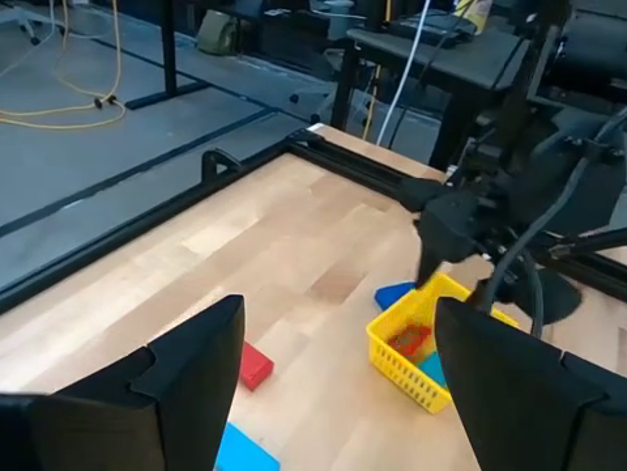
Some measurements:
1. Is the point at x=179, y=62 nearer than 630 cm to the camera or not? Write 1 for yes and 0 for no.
1
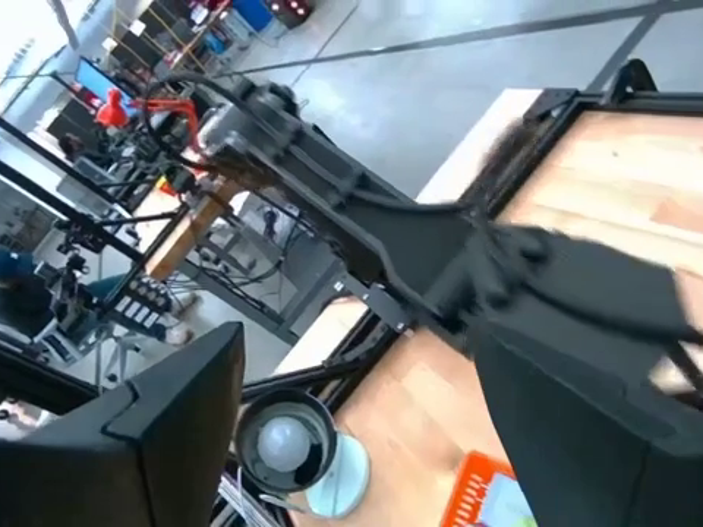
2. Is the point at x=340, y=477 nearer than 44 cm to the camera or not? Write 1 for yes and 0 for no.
0
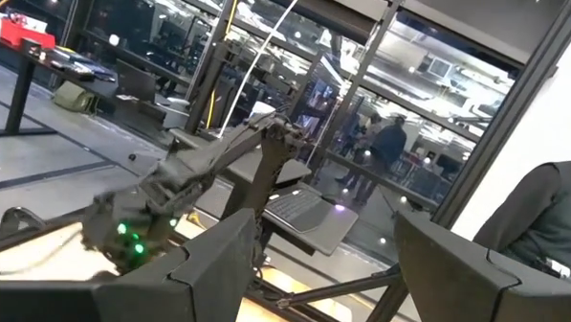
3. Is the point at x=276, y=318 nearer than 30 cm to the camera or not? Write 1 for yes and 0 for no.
0
